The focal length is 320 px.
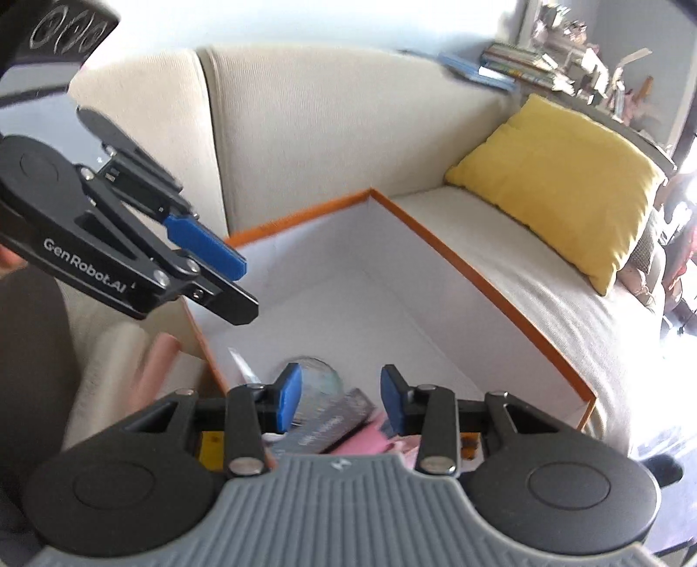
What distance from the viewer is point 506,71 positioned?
792mm

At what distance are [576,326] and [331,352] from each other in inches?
15.75

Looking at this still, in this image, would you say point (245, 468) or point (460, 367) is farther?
point (460, 367)

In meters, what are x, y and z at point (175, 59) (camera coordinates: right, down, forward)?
(-0.228, -0.337, 0.324)

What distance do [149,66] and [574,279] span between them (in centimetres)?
79.9

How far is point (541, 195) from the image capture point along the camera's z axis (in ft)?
1.94

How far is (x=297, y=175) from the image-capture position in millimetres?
497

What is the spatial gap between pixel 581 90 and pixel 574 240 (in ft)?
2.94

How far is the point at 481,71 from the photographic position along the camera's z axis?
0.64m

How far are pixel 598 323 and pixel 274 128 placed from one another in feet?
2.06

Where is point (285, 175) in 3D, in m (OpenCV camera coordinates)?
(-0.084, -0.198, 0.485)

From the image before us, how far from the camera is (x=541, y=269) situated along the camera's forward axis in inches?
20.53

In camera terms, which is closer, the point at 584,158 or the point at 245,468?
the point at 245,468

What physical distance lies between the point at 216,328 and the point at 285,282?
0.09 metres

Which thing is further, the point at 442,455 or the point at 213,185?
the point at 213,185

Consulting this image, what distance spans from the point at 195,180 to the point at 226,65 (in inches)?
7.16

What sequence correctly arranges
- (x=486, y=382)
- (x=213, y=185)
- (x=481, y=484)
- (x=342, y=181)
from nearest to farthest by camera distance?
(x=481, y=484) < (x=486, y=382) < (x=213, y=185) < (x=342, y=181)

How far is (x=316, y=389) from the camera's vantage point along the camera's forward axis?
1.049 feet

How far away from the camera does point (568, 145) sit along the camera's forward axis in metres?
0.58

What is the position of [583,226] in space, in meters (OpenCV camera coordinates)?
(0.514, -0.159, 0.541)

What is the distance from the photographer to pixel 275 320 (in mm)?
372

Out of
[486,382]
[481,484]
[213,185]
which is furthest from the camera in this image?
[213,185]

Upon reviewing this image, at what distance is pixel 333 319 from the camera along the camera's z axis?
377 millimetres
